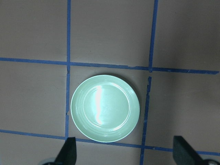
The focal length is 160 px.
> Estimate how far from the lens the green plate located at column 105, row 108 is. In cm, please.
It's 48.2 cm away.
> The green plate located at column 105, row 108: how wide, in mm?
I'd say 205 mm.
